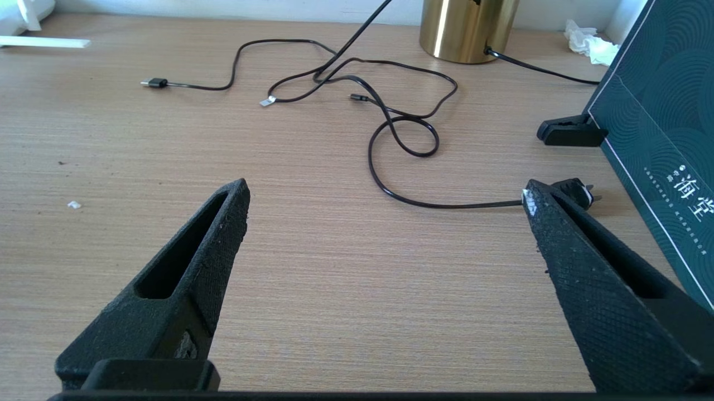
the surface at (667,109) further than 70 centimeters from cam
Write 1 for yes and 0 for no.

0

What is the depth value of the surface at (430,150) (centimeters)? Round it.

roughly 36 centimeters

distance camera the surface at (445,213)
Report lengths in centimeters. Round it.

roughly 31 centimeters

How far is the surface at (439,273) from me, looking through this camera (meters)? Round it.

roughly 0.27 meters

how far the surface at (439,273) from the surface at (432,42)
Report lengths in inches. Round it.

roughly 13 inches

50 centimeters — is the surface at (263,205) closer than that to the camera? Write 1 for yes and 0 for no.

1

